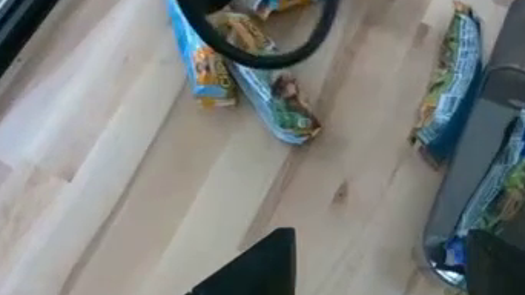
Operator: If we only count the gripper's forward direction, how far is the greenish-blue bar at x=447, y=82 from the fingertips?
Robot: Depth-wise, along the approach, the greenish-blue bar at x=447, y=82 lies in front of the fingers by 26.4 cm.
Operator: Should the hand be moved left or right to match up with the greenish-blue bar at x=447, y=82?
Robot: In this image, the greenish-blue bar at x=447, y=82 sits on the gripper's right.
